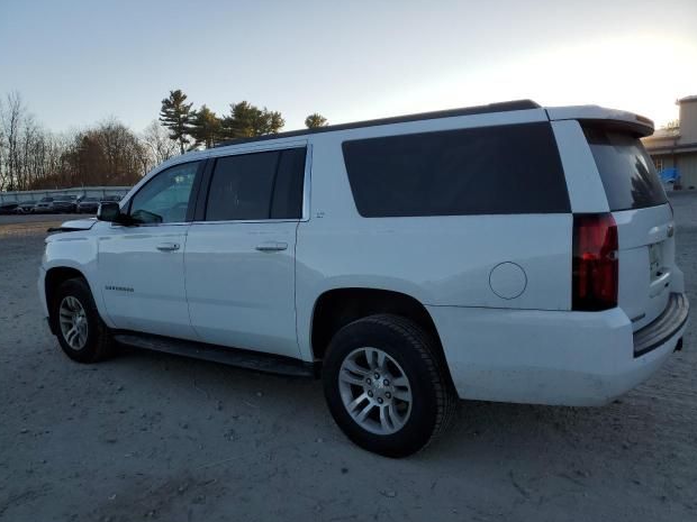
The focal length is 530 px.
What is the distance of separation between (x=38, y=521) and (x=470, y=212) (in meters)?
2.74

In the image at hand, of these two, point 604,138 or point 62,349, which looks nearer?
point 604,138

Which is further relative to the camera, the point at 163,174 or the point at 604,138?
the point at 163,174

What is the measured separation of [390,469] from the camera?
3.06 meters

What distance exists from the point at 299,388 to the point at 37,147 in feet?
296

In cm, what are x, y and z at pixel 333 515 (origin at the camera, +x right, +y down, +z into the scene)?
(-8, 129, 265)

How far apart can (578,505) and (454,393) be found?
2.74 ft

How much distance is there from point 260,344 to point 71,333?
8.18ft

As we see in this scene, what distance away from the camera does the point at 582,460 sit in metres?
3.08

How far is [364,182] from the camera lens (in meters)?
3.26

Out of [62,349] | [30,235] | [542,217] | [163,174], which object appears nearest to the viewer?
[542,217]

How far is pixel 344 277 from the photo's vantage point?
320 centimetres

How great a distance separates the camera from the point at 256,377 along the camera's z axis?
4.62 meters

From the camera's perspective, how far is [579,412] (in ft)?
12.1

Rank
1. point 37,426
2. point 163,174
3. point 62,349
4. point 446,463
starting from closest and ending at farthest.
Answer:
point 446,463 → point 37,426 → point 163,174 → point 62,349

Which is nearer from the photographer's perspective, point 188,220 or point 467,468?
point 467,468

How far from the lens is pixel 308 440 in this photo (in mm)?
3452

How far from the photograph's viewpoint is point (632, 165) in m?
3.05

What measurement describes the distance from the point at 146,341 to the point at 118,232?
988mm

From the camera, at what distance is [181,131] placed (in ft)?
220

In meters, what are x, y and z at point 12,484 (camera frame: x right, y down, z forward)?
(-1.92, 1.28, 3.00)

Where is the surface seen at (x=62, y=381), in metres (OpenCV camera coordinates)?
(-2.53, 1.07, 4.65)

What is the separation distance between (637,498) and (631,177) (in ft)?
5.64
